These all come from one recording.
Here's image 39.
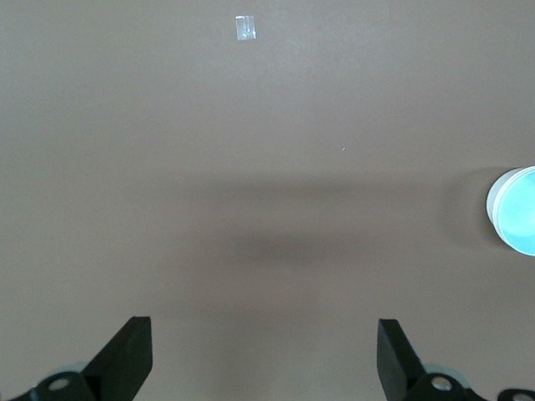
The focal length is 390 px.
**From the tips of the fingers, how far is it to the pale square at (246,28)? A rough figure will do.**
44 cm from the fingertips.

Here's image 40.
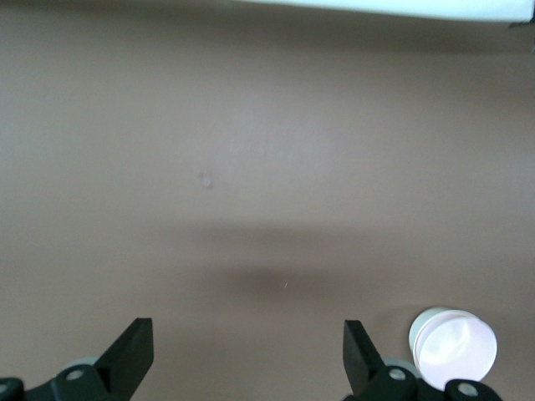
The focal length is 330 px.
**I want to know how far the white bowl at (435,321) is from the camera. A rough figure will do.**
49 cm, roughly.

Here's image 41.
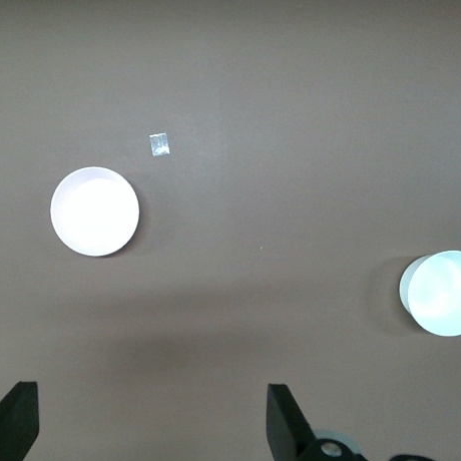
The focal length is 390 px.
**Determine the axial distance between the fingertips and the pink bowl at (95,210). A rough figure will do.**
Roughly 40 cm.

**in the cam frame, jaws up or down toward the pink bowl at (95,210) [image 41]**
Move up in the image.

